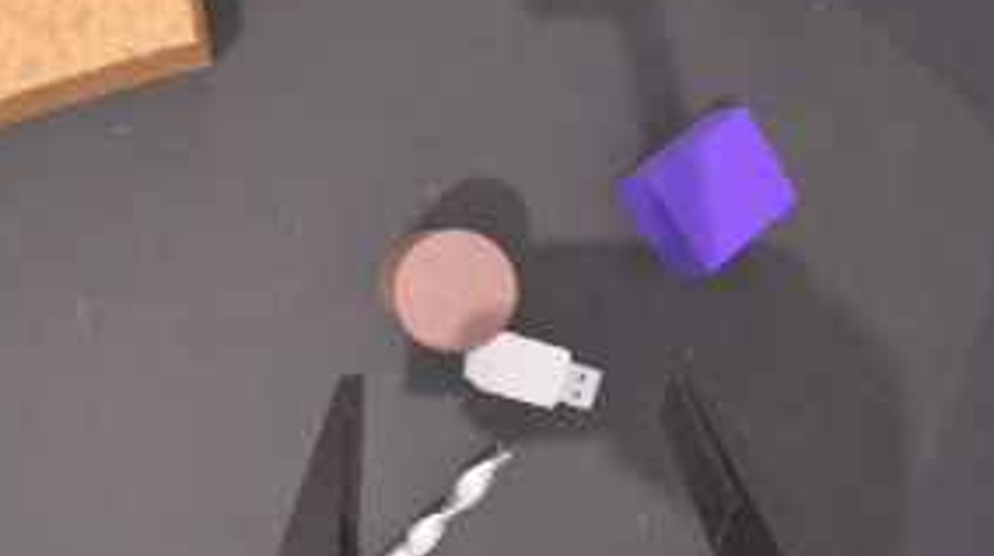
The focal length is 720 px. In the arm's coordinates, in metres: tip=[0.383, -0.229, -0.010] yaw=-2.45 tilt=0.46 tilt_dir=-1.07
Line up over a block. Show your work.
Block: at (708, 194)
Where the gripper would land: (472, 358)
Gap right in the image ≈ 0.063 m
Gap up in the image ≈ 0.050 m
Image right, in the arm's axes = (cos(yaw), sin(yaw)) = (cos(-2.45), sin(-2.45)) = (-0.770, -0.638)
Image up, in the arm's axes = (-sin(yaw), cos(yaw)) = (0.638, -0.770)
Move = gap right · image right + gap up · image up = 0.063 · (-0.770, -0.638) + 0.050 · (0.638, -0.770) = (-0.017, -0.079) m
New position = tip + move = (0.383, -0.229) + (-0.017, -0.079) = (0.366, -0.308) m
Length of the move = √((-0.017)² + (-0.079)²) = 0.081 m
Lined up to begin with (within 0.02 m)? 0.081 ≥ 0.02, so no
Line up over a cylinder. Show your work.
Cylinder: at (449, 288)
Where the gripper would land: (472, 358)
Gap right in the image ≈ -0.014 m
Gap up in the image ≈ 0.023 m
Image right, in the arm's axes = (cos(yaw), sin(yaw)) = (cos(-2.45), sin(-2.45)) = (-0.770, -0.638)
Image up, in the arm's axes = (-sin(yaw), cos(yaw)) = (0.638, -0.770)
Move = gap right · image right + gap up · image up = -0.014 · (-0.770, -0.638) + 0.023 · (0.638, -0.770) = (0.025, -0.009) m
New position = tip + move = (0.383, -0.229) + (0.025, -0.009) = (0.408, -0.238) m
Length of the move = √(0.025² + (-0.009)²) = 0.027 m
Lined up to begin with (within 0.02 m)? 0.027 ≥ 0.02, so no
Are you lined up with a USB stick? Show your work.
USB stick: at (530, 372)
Where the gripper would land: (472, 358)
Gap right in the image ≈ 0.017 m
Gap up in the image ≈ -0.003 m
Image right, in the arm's axes = (cos(yaw), sin(yaw)) = (cos(-2.45), sin(-2.45)) = (-0.770, -0.638)
Image up, in the arm's axes = (-sin(yaw), cos(yaw)) = (0.638, -0.770)
Move = gap right · image right + gap up · image up = 0.017 · (-0.770, -0.638) + (-0.003) · (0.638, -0.770) = (-0.015, -0.009) m
New position = tip + move = (0.383, -0.229) + (-0.015, -0.009) = (0.368, -0.238) m
Length of the move = √((-0.015)² + (-0.009)²) = 0.017 m
Lined up (within 0.02 m)? 0.017 < 0.02, so yes
